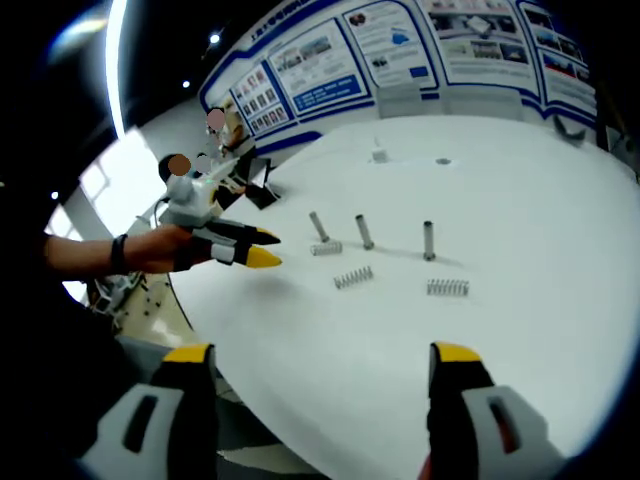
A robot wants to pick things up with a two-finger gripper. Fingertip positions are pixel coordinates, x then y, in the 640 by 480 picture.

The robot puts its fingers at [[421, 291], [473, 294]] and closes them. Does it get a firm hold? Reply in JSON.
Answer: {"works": false, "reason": "slips"}

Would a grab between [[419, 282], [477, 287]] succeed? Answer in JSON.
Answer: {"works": true}

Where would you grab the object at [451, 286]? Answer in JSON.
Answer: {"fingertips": [[416, 283], [479, 293]]}

